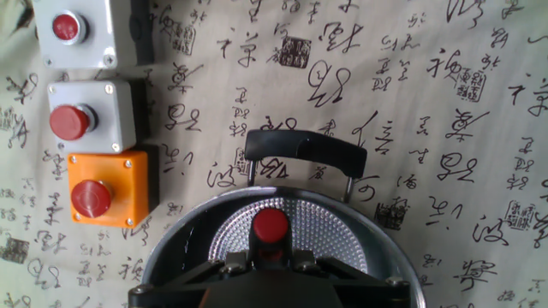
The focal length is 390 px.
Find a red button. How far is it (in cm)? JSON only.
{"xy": [90, 195], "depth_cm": 38.2}
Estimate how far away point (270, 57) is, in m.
0.415
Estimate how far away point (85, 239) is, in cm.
49.3
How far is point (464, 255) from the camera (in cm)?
44.3
